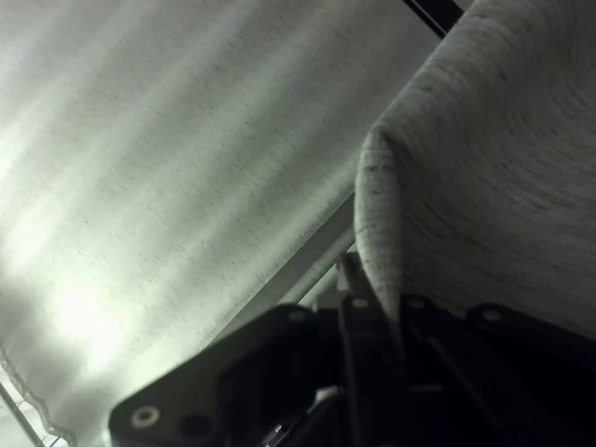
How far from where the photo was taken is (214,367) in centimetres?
9.9

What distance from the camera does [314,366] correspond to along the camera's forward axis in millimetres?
124

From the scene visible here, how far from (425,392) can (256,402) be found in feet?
0.126

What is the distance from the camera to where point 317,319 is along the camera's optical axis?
0.126 m

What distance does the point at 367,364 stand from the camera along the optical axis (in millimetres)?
95

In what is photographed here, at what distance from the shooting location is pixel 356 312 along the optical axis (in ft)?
0.405

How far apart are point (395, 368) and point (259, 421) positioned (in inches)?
1.49

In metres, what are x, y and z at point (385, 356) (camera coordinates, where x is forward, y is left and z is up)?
(0.098, -0.019, -0.028)

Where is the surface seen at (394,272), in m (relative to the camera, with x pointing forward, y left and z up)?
(0.141, -0.029, -0.015)

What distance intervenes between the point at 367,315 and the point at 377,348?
0.021 meters

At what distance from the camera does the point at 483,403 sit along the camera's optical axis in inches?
3.30

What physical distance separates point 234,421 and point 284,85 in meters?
0.339

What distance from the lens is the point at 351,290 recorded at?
13.9 centimetres

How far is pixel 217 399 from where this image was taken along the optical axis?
9.1 centimetres

